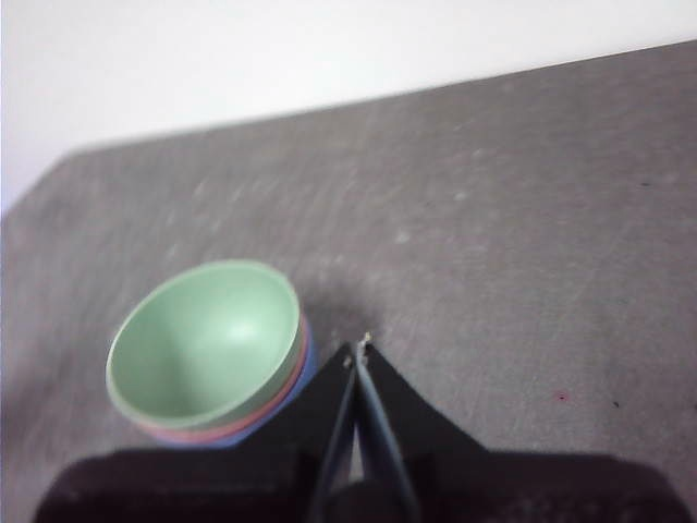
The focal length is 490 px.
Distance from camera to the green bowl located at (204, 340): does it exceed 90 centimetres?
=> No.
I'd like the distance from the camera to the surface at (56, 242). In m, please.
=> ~0.762 metres.
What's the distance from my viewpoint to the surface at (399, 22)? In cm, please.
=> ~71.9 centimetres.
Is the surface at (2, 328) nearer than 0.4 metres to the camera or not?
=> No.
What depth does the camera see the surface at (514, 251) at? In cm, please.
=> ~49.0 centimetres.
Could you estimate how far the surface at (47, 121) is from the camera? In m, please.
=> ~0.963 metres.
